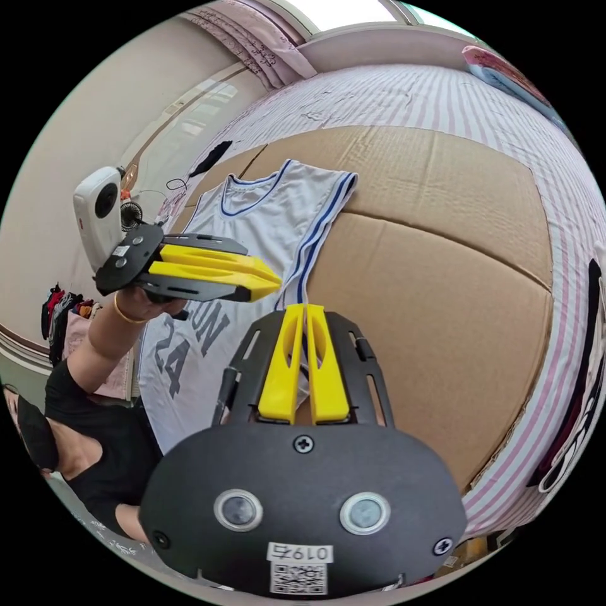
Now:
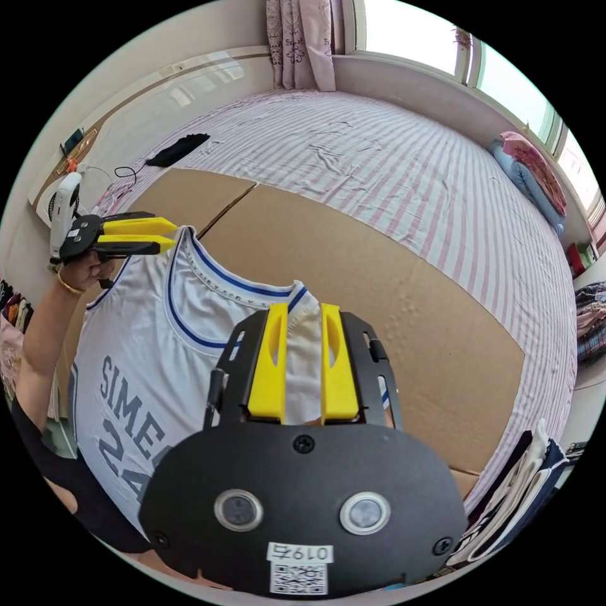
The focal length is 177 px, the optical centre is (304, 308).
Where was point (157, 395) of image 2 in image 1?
hidden
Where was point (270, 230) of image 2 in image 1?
[277, 155]
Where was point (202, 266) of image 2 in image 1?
[241, 187]
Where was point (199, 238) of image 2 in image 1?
[238, 179]
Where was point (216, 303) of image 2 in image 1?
[249, 194]
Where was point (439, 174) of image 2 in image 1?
[402, 91]
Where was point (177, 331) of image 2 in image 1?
[227, 218]
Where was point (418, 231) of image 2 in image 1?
[379, 120]
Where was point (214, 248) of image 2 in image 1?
[247, 177]
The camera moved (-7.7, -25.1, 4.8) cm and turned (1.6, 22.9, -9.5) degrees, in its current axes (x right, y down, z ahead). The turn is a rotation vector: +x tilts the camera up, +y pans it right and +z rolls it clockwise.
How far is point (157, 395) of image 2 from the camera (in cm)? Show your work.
In image 1: hidden, so can't triangulate
Estimated depth ≈ 17.9 cm
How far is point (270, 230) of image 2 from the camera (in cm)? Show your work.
In image 1: (277, 155)
Lens distortion: too large to triangulate
Estimated depth ≈ 24.7 cm
